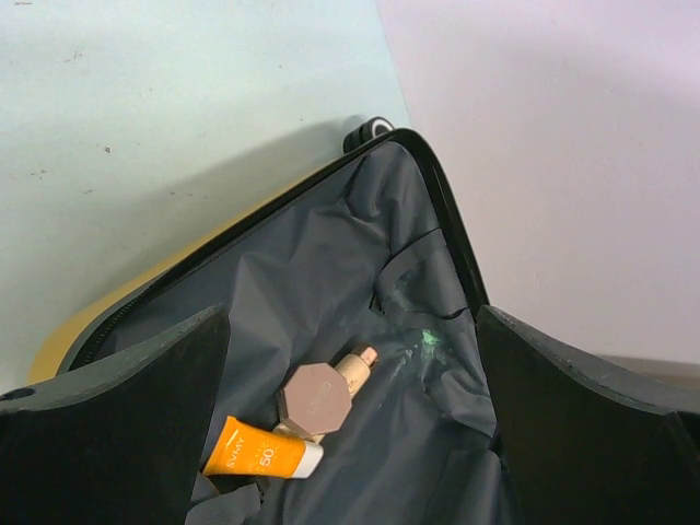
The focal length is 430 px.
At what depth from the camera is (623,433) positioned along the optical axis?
0.067 metres

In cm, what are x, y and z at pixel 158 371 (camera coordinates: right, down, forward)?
(-4.4, 2.4, 9.6)

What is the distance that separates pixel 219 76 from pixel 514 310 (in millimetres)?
536

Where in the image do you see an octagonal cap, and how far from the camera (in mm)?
(323, 396), 400 mm

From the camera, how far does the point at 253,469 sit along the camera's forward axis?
1.144 feet

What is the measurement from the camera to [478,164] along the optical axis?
622 mm

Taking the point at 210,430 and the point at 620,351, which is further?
the point at 620,351

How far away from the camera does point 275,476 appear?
0.371 metres

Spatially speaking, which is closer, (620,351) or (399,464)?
(399,464)

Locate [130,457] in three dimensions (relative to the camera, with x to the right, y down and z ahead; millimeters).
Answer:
(-45, 38, 84)

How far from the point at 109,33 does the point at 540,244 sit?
56.2 centimetres

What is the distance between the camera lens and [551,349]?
99 mm

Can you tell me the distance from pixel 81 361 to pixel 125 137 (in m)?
0.209

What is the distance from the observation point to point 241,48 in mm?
425

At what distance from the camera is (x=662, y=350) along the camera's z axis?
57.7cm

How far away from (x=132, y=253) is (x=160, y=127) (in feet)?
0.358

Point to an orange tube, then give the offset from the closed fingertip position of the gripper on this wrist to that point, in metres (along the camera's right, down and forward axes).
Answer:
[260,453], offset (-0.076, 0.138, 0.202)

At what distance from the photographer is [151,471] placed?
0.093m

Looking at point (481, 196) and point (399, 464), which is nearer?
point (399, 464)
